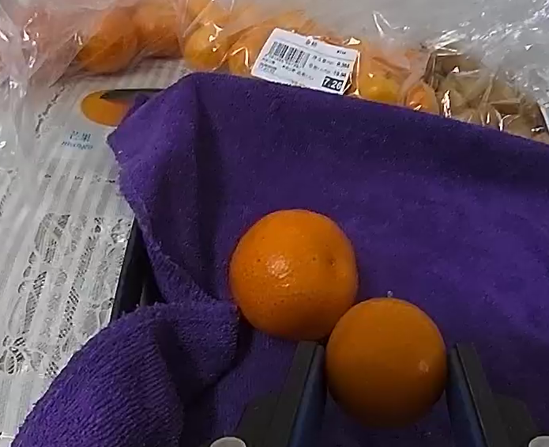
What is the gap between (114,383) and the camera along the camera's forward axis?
109 millimetres

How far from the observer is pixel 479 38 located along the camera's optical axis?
11.89 inches

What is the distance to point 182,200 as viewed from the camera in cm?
17.3

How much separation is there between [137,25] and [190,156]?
0.153m

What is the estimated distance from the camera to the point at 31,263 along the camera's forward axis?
174mm

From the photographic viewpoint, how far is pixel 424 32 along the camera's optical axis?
307mm

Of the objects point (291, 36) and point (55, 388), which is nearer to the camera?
point (55, 388)

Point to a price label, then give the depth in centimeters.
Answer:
(305, 63), 28.1 centimeters

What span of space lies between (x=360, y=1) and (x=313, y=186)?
6.07 inches

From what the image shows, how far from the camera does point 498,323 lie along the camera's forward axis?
0.605 ft

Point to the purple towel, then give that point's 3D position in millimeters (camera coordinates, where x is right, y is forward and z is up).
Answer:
[471, 221], at (100, 233, 1)

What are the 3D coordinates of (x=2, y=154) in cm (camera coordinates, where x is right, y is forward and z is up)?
(-13.7, 21.3, 3.3)

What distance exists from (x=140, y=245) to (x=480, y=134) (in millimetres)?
186

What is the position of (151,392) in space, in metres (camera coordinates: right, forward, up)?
(-0.033, 0.116, -0.042)

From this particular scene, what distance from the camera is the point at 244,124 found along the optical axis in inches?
8.77

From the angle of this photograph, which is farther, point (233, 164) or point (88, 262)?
point (233, 164)

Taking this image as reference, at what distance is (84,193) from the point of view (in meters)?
0.206

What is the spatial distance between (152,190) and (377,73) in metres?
0.173

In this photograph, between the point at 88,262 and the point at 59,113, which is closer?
the point at 88,262

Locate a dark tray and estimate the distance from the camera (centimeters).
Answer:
[125, 270], 13.7 centimeters
